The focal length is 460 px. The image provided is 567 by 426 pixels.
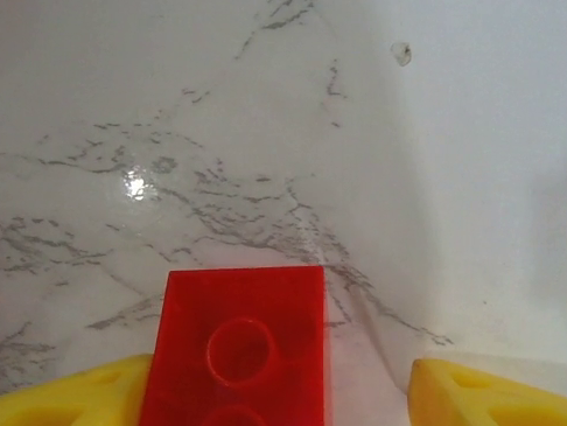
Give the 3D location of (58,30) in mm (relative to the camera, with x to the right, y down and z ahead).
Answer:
(-53, -43, 108)

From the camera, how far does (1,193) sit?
11.0cm

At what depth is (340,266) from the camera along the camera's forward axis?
0.321ft

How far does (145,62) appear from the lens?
0.10 metres

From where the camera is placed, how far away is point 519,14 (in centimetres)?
9.2

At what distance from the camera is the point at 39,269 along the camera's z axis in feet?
0.36

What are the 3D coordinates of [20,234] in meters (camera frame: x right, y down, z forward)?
(-0.063, 0.005, 0.110)

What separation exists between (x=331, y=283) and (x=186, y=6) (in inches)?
2.75

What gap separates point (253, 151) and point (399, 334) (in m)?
0.05

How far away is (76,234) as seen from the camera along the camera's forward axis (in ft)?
0.35

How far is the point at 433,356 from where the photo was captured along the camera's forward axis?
0.10 metres

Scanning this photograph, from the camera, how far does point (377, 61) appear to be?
9.6cm

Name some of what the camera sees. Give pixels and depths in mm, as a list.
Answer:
- red lego (232, 382): 74 mm

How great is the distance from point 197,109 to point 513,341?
0.272 feet

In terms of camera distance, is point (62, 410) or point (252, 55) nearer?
point (62, 410)

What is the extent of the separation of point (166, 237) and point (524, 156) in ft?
0.26
